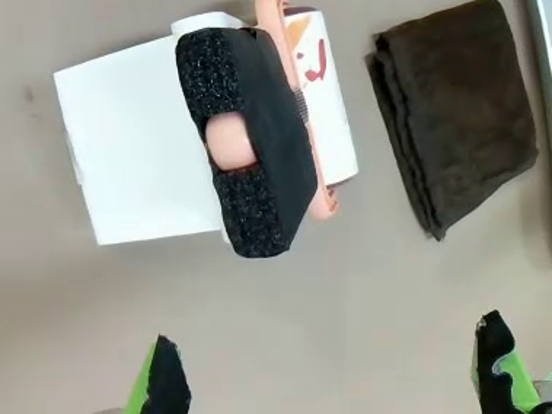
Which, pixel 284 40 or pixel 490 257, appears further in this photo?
pixel 490 257

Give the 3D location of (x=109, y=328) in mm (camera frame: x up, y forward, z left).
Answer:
(-75, 306, 100)

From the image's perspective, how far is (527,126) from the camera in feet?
1.507

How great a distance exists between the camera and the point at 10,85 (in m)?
0.263

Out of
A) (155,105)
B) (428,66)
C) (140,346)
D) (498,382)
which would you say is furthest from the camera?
(428,66)

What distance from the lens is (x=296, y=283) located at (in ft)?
1.200

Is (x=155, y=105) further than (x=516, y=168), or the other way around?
(x=516, y=168)

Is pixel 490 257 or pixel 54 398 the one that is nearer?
pixel 54 398

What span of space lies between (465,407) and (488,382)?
1.409 feet

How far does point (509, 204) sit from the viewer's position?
473 mm

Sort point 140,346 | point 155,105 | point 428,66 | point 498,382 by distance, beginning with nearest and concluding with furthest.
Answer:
point 498,382
point 155,105
point 140,346
point 428,66

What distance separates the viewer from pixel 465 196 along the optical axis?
42.4cm

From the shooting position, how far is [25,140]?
271 mm

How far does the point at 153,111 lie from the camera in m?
0.258

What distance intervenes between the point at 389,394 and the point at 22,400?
28.8cm

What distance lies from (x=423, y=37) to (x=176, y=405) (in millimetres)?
347

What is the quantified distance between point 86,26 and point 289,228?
0.184m

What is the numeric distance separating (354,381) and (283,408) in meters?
0.065

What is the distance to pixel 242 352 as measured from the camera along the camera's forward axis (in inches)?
13.80

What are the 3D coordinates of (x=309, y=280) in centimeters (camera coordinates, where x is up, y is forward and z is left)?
(-5.2, 37.1, -2.4)

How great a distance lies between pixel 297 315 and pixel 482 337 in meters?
0.259

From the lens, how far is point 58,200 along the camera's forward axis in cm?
28.4

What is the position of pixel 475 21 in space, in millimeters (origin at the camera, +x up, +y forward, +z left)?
(158, 414, -173)
